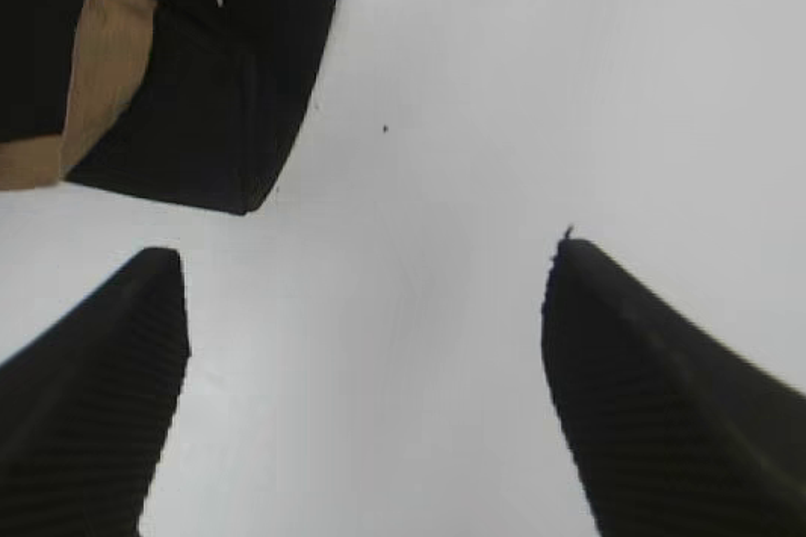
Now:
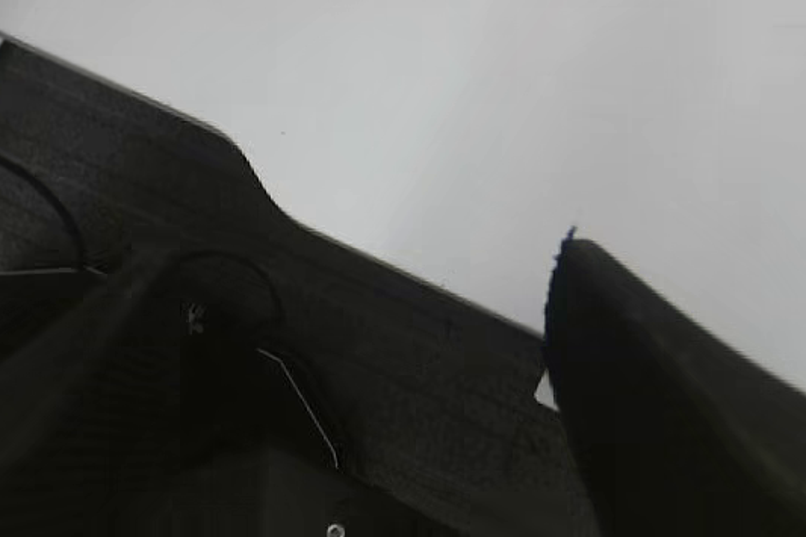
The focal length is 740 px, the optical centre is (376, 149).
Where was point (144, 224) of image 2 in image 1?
hidden
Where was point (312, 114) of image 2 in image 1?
[194, 485]
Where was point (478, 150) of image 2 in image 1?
[332, 519]
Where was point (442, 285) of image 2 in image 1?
out of view
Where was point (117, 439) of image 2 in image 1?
on the gripper
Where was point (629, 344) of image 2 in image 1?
on the gripper
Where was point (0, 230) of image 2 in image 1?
out of view
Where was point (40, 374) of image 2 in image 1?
on the gripper
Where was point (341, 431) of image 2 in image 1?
hidden
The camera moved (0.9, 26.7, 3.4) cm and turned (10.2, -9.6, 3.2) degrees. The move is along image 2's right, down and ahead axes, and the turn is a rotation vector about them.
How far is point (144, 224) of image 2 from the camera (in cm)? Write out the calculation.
Match in image 1: hidden, so can't triangulate
Depth by eye ≈ 105.1 cm
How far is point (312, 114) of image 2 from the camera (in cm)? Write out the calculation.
Match in image 1: (194, 485)
Lens distortion: small
With the camera's turn undone = (194, 485) rotated by (-10.2, 9.6, -3.2) degrees = (334, 655)
Parallax in y = 655 − 114 = 541 px
Pixels from centre = 655 − 149 = 506 px
Depth = (focal length × move down − pixels from centre × move ahead) ÷ parallax = (740 × 26.7 − 506 × 3.4) ÷ 541 = (19758 − 1720.4) ÷ 541 = 18037.6 ÷ 541 = 33.3 cm
